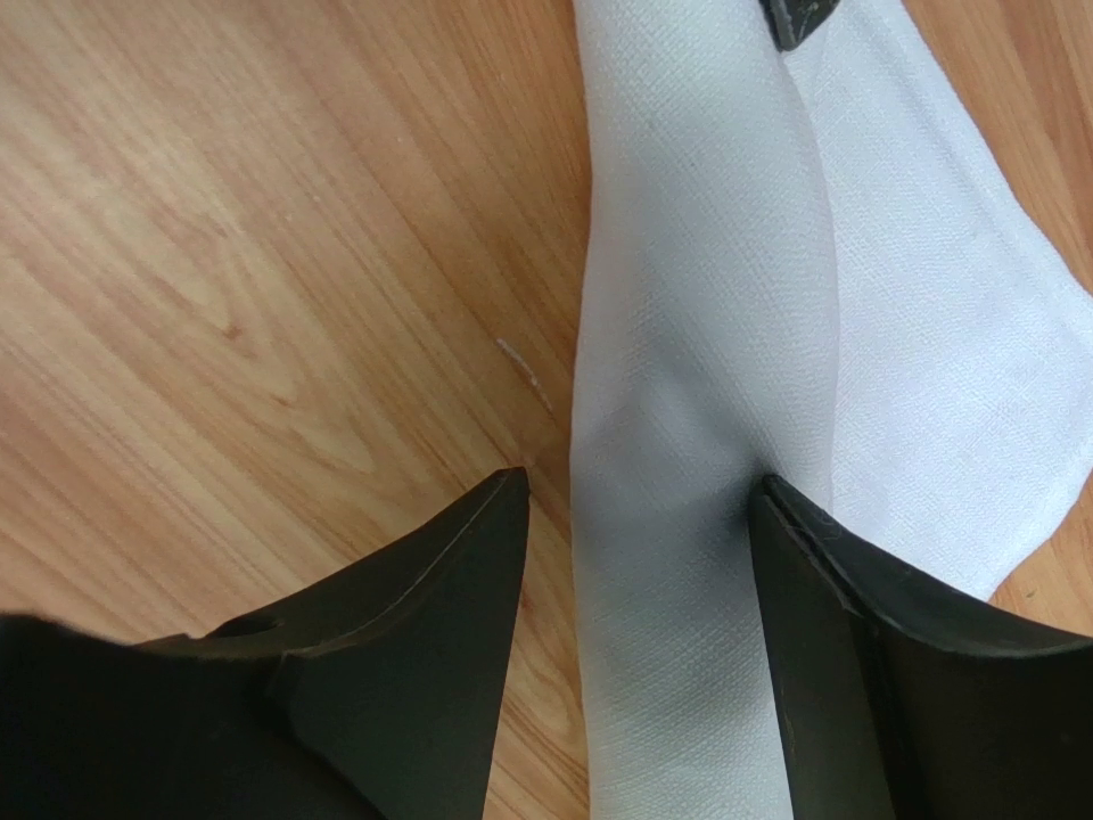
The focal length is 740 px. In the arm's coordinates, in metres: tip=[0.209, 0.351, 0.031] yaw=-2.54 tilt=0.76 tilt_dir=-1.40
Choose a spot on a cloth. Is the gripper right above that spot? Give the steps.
Cloth: pixel (921, 368)
Spot straight below the gripper: (638, 492)
Error right in the picture ~ 0.082 m
Error up in the picture ~ 0.019 m
Picture right, in the arm's axes = (cos(yaw), sin(yaw)) = (cos(-2.54), sin(-2.54)) = (-0.824, -0.566)
Picture up, in the arm's axes = (-sin(yaw), cos(yaw)) = (0.566, -0.824)
Move = error right * picture right + error up * picture up = 0.082 * (-0.824, -0.566) + 0.019 * (0.566, -0.824) = (-0.057, -0.062) m
Target = tip + move = (0.209, 0.351) + (-0.057, -0.062) = (0.152, 0.289) m
Length of the move = sqrt((-0.057)**2 + (-0.062)**2) = 0.084 m
Lined up (within 0.02 m)? 0.084 >= 0.02, so no
